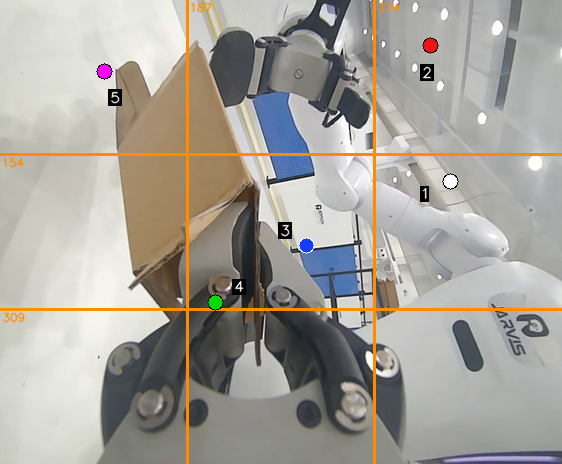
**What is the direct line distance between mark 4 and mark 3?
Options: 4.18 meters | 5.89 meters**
4.18 meters

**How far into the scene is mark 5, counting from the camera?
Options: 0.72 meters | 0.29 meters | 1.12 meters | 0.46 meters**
0.29 meters

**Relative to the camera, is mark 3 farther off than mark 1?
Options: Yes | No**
No

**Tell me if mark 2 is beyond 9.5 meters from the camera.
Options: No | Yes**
No

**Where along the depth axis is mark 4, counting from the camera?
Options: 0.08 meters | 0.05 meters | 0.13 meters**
0.08 meters

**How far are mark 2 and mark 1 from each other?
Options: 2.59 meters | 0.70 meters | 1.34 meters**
2.59 meters

